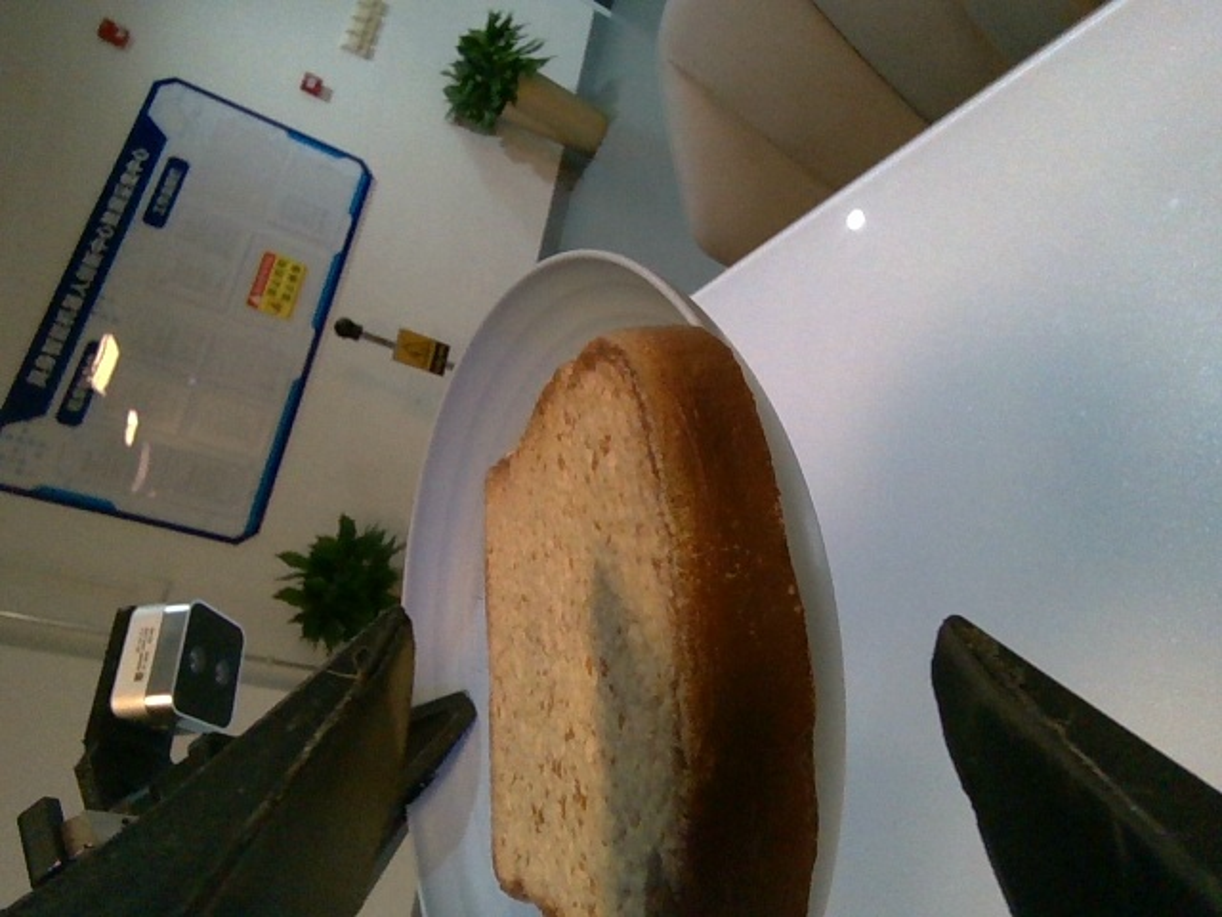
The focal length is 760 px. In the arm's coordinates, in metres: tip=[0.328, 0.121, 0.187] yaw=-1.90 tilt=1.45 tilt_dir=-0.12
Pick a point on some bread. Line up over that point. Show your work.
Bread: pixel (652, 705)
Where the gripper would land: (687, 643)
Error right in the picture ~ -0.013 m
Error up in the picture ~ -0.002 m
Picture right, in the arm's axes = (cos(yaw), sin(yaw)) = (cos(-1.90), sin(-1.90)) = (-0.323, -0.946)
Picture up, in the arm's axes = (-sin(yaw), cos(yaw)) = (0.946, -0.323)
Move = error right * picture right + error up * picture up = -0.013 * (-0.323, -0.946) + (-0.002) * (0.946, -0.323) = (0.002, 0.013) m
New position = tip + move = (0.328, 0.121) + (0.002, 0.013) = (0.330, 0.134) m
Distance to move = sqrt(0.002**2 + 0.013**2) = 0.013 m
Lined up before the move (within 0.02 m)? 0.013 < 0.02, so yes
